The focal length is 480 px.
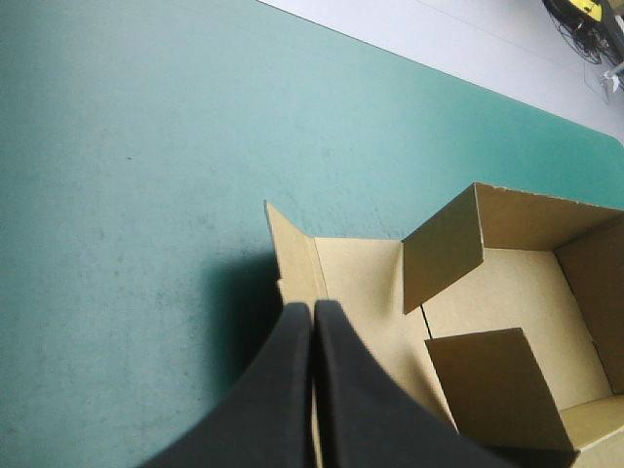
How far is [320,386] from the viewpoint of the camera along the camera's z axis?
0.101 metres

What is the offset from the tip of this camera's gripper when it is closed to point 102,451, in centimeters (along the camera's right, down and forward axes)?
(-11.7, 10.5, 15.5)

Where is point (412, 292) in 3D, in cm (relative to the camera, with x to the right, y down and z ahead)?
(9.0, 7.1, 41.4)

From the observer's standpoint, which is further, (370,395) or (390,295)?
(390,295)

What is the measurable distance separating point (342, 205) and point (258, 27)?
0.214 m

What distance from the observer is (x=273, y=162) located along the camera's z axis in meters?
0.441

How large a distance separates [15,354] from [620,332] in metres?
0.574

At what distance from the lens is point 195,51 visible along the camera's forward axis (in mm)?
452

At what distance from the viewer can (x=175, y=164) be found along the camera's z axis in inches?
15.16

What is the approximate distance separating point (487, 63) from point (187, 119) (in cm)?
245.6

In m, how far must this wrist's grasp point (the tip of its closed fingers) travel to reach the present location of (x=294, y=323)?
0.020

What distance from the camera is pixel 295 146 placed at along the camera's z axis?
1.528ft

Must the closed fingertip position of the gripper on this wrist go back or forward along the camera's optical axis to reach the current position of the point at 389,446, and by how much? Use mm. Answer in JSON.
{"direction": "back", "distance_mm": 58}

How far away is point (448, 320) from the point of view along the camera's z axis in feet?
1.469

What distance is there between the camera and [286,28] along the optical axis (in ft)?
1.772

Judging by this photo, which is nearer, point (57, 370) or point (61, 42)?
point (57, 370)

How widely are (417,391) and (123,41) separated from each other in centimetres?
37.7

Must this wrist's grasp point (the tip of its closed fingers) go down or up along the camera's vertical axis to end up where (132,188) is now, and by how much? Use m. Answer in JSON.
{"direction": "up", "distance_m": 0.047}

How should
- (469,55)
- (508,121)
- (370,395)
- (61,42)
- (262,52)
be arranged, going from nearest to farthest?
1. (370,395)
2. (61,42)
3. (262,52)
4. (508,121)
5. (469,55)

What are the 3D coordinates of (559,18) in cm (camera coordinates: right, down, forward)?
(175.1, -134.3, 340.2)

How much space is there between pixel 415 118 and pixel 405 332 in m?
0.296

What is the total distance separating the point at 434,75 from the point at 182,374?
1.738 feet

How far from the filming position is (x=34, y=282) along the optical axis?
0.968 ft

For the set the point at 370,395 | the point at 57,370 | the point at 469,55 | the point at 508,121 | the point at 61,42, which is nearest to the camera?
the point at 370,395

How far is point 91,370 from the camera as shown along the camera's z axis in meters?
0.290

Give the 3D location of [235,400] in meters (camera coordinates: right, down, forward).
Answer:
(-0.011, 0.030, 0.076)

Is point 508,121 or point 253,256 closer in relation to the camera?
point 253,256
